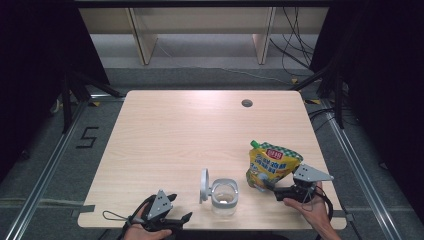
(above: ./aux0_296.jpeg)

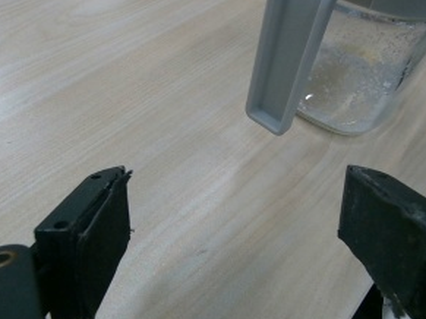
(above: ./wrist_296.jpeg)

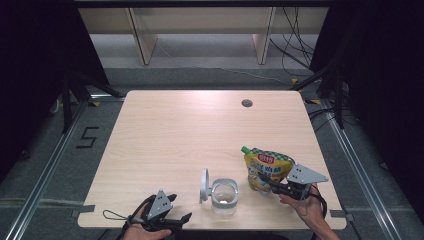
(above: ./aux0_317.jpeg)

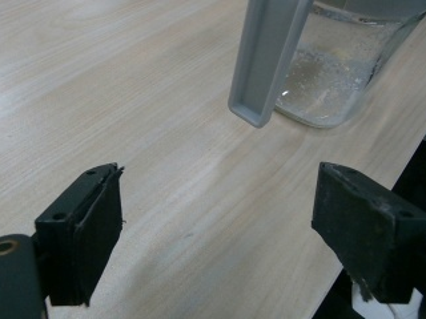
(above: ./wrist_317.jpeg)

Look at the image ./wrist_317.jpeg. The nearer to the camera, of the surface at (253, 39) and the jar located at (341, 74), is the surface at (253, 39).
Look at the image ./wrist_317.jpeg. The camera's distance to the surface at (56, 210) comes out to 0.066 metres.
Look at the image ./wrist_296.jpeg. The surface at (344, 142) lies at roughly 0.173 metres from the camera.
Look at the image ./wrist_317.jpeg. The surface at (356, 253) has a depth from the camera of 0.079 metres.
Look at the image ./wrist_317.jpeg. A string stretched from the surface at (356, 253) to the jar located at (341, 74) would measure 0.097 metres.
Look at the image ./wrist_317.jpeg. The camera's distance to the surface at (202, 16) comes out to 0.244 metres.
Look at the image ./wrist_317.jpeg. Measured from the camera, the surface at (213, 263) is 0.127 metres away.
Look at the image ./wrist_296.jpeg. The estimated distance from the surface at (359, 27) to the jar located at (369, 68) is 0.020 metres.
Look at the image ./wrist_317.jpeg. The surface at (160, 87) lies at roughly 0.190 metres from the camera.
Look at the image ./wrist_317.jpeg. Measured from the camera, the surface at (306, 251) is 0.134 metres away.
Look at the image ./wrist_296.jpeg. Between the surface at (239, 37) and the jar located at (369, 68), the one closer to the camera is the jar located at (369, 68).
